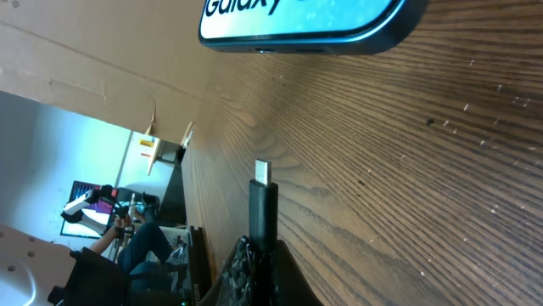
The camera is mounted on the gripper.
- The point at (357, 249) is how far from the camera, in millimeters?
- 162 millimeters.
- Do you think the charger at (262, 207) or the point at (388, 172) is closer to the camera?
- The charger at (262, 207).
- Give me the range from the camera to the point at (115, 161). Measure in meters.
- 3.518 meters.
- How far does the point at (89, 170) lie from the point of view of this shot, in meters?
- 3.439 meters.
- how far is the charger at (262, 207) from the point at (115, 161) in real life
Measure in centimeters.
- 395.7 centimeters.
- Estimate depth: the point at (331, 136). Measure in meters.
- 0.214 meters.
